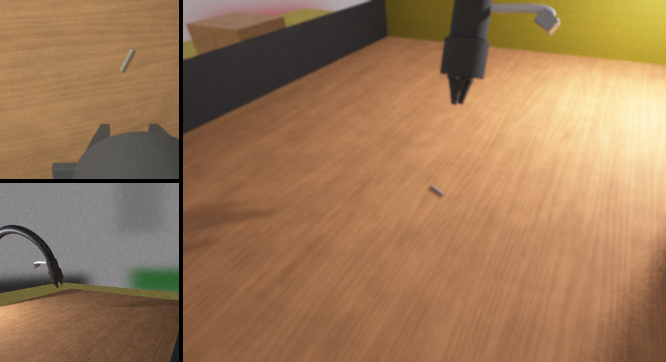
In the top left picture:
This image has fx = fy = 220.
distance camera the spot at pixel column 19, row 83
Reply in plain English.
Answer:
The spot at pixel column 19, row 83 sits about 30.0 cm away.
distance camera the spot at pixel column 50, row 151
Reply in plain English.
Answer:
The spot at pixel column 50, row 151 sits about 37.4 cm away.
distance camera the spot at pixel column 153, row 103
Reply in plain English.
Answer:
The spot at pixel column 153, row 103 sits about 39.6 cm away.
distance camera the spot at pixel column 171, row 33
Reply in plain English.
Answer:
The spot at pixel column 171, row 33 sits about 33.5 cm away.
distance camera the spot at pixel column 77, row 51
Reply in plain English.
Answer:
The spot at pixel column 77, row 51 sits about 30.2 cm away.
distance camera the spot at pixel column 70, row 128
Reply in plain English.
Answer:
The spot at pixel column 70, row 128 sits about 36.4 cm away.
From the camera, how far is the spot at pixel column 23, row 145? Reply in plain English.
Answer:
The depth is 35.1 cm.
